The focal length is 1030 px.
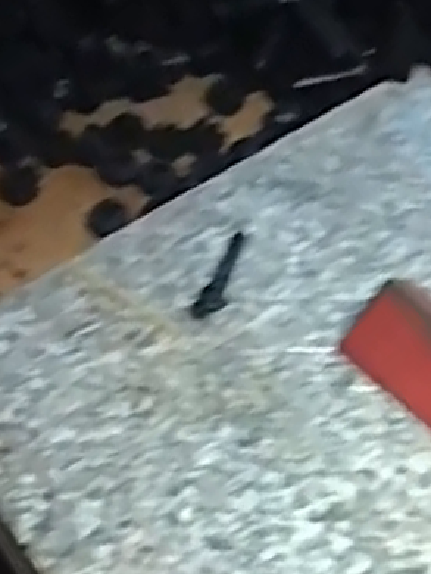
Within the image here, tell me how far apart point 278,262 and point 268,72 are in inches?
5.09

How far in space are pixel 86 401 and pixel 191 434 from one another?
0.042 metres

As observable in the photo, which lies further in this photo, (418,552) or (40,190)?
(40,190)

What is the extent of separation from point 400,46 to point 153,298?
0.196m

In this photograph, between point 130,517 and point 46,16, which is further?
point 46,16

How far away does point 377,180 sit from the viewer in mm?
474

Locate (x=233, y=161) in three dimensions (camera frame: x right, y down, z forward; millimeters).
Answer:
(8, -59, 479)

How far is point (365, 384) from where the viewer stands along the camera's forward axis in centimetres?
40.9

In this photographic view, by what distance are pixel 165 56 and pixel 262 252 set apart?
14.4cm

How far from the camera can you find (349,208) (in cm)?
46.2

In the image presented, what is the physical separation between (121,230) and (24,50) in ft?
0.424

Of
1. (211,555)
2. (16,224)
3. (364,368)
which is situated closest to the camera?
(211,555)

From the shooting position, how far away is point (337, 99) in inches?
19.95

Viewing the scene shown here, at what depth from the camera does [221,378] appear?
0.406 m

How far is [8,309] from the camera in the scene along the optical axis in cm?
41.8

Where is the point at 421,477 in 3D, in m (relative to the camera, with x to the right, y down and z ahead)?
(0.076, 0.069, 0.389)

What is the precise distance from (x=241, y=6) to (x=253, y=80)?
40mm

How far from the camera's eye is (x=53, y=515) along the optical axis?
0.371 metres

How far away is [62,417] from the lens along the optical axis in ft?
1.288

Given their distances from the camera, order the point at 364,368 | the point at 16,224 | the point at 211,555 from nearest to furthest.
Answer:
the point at 211,555, the point at 364,368, the point at 16,224

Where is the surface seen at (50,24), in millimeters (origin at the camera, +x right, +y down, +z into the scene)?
(-85, -134, 518)

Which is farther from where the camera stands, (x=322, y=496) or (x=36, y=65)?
(x=36, y=65)

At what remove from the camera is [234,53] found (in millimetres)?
533
